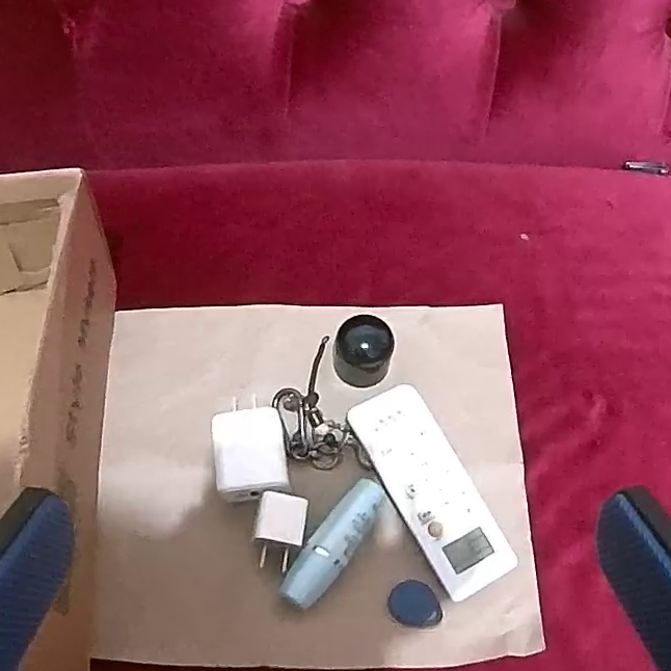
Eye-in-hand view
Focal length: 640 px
1. Relative position in the image: is the small white plug right or left of the dark blue tag?
left
2. Imagine someone sliding the large white charger over to the white remote. Right or left, in the image?
right
3. which direction does the dark blue tag need to be dragged to reach the keychain, right or left?
left
4. Is the gripper opening of 2 centimetres wide enough to fit around the large white charger?
no
